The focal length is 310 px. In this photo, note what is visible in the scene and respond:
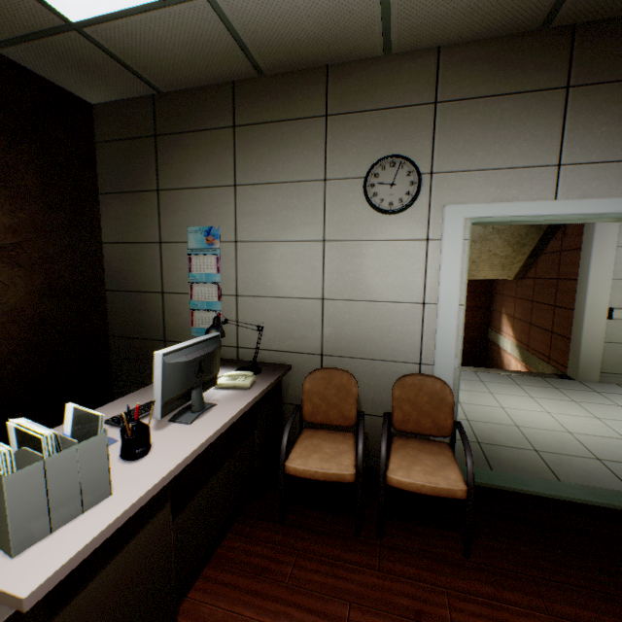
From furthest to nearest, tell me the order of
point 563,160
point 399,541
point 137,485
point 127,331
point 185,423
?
point 127,331, point 563,160, point 399,541, point 185,423, point 137,485

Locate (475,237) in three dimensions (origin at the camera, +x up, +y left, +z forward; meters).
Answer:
(1.49, -3.35, 6.32)

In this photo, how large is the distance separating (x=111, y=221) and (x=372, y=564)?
3627mm

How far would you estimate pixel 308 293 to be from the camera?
269cm

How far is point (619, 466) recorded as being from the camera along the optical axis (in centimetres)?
276

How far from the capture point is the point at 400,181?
2348mm

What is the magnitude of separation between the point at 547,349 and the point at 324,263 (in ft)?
18.7

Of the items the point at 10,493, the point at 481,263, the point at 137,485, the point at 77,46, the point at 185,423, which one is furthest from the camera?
the point at 481,263

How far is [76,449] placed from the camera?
3.33 ft

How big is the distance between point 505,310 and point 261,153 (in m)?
8.16

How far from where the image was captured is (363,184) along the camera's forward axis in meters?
2.42

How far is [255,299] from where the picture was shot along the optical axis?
2.83 metres

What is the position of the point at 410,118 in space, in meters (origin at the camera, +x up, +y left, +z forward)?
(1.44, -0.74, 2.32)

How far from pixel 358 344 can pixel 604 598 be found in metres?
1.95

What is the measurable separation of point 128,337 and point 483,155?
142 inches

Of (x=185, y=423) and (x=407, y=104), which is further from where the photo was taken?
(x=407, y=104)

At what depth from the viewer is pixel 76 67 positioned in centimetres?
249

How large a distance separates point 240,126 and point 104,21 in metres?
1.03

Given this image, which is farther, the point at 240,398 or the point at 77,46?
the point at 77,46

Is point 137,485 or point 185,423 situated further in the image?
point 185,423

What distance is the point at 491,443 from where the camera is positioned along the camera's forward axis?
3113mm

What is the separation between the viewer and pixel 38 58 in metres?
2.39

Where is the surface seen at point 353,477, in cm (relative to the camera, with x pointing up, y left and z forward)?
(-104, -26, 194)
